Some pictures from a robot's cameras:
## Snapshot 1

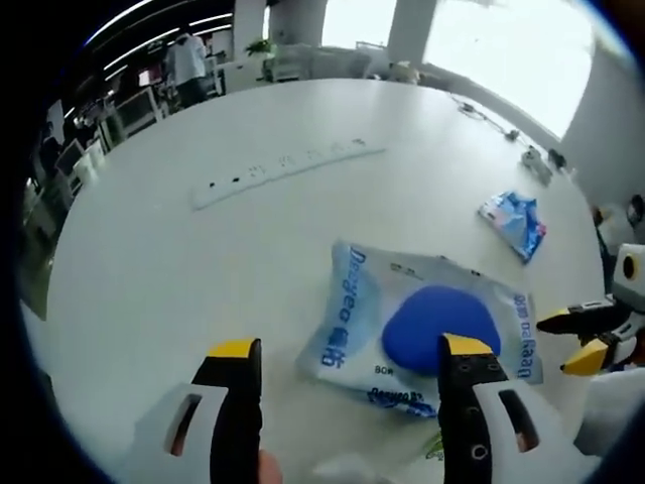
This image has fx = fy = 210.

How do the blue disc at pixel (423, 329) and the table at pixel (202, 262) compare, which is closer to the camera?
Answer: blue disc
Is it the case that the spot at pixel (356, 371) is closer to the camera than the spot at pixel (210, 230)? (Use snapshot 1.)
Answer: yep
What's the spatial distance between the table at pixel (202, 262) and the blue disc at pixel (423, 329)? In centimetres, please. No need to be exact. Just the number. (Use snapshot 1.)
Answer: 20
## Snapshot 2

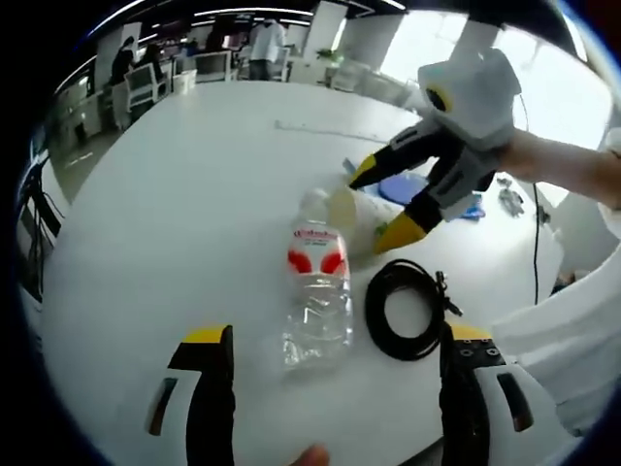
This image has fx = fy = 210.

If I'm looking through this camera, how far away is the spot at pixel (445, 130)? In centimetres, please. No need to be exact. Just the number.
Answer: 15
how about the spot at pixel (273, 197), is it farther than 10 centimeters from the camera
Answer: yep
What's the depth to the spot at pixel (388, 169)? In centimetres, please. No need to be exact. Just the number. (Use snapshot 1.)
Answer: 28
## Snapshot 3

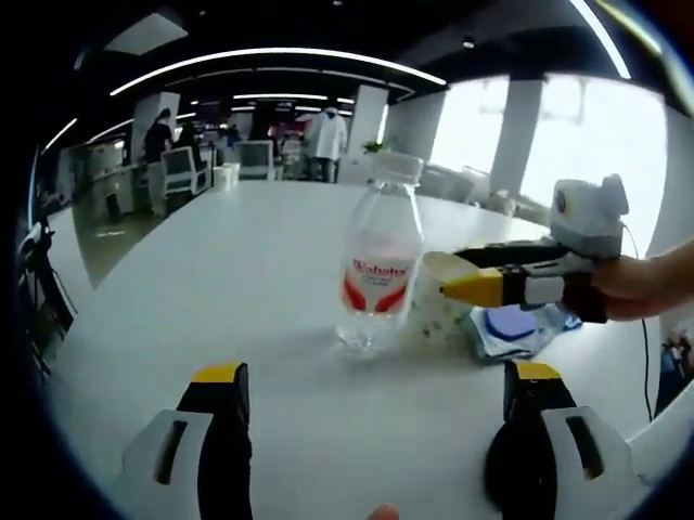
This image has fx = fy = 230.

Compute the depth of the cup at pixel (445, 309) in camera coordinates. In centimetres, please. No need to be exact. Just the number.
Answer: 21
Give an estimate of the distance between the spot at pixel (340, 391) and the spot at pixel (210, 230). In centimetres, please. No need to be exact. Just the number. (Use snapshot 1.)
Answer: 19
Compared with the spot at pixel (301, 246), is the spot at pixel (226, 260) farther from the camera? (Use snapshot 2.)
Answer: yep
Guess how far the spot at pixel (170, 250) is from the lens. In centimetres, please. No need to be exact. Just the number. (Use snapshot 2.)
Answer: 17
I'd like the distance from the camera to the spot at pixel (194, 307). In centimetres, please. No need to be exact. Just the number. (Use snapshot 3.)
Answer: 21
